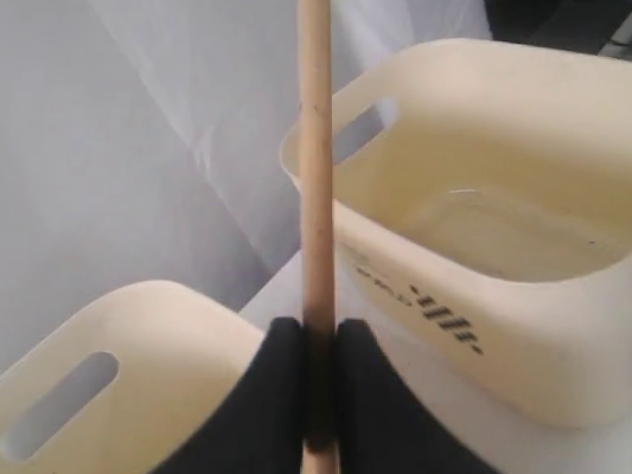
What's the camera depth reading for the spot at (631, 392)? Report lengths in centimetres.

32.6 cm

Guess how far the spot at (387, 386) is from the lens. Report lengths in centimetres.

9.1 cm

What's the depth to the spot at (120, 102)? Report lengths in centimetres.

41.4 cm

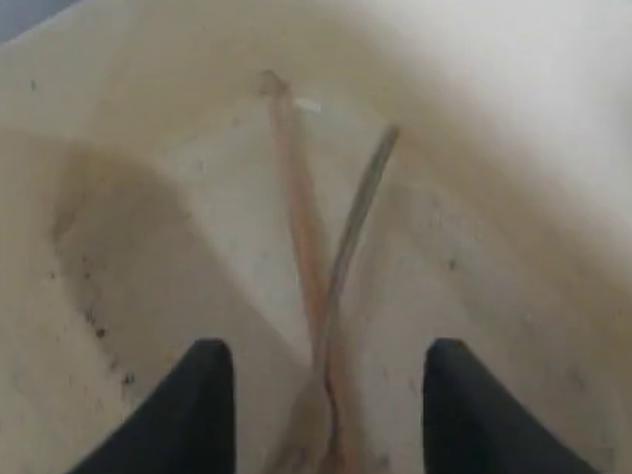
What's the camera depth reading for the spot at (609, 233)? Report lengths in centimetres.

21.0 cm

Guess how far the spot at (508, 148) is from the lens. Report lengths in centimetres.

23.0 cm

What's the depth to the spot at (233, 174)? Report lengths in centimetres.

30.8 cm

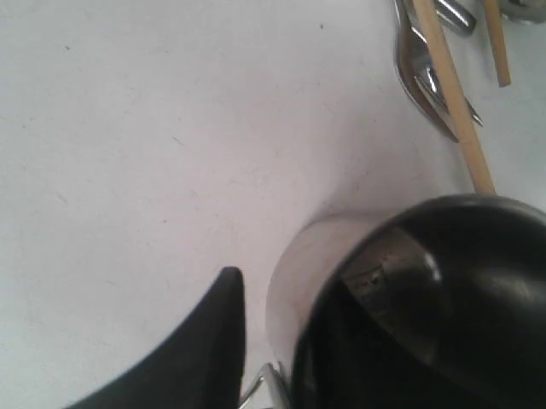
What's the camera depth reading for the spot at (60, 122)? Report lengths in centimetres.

14.1 cm

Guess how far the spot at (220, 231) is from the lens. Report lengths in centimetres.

15.6 cm

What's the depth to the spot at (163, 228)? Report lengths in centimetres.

15.0 cm

